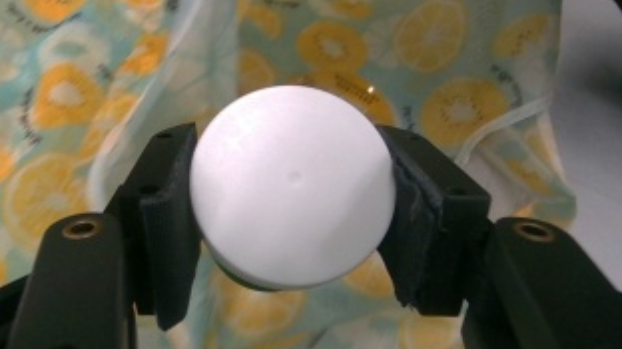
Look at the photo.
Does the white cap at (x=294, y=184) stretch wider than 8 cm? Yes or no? no
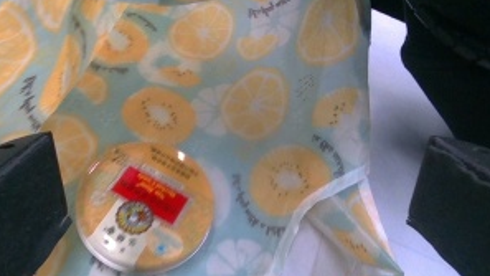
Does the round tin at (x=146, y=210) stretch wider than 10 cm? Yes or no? no
